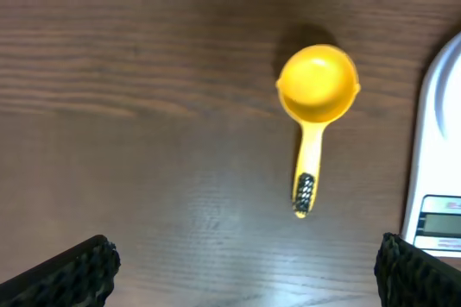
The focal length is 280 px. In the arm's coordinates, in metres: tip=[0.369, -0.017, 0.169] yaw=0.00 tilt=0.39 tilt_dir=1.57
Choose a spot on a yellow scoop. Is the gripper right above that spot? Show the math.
Yellow scoop: at (318, 86)
Going straight down, the gripper lands at: (248, 177)
Offset right in the image ≈ 0.063 m
Offset up in the image ≈ 0.086 m
Image right, in the arm's axes = (cos(yaw), sin(yaw)) = (cos(0.00), sin(0.00)) = (1.000, 0.000)
Image up, in the arm's axes = (-sin(yaw), cos(yaw)) = (0.000, 1.000)
Move = offset right × image right + offset up × image up = 0.063 × (1.000, 0.000) + 0.086 × (0.000, 1.000) = (0.063, 0.086) m
New position = tip + move = (0.369, -0.017) + (0.063, 0.086) = (0.432, 0.069) m
Distance to move = √(0.063² + 0.086²) = 0.107 m
Lined up (within 0.02 m)? 0.107 ≥ 0.02, so no
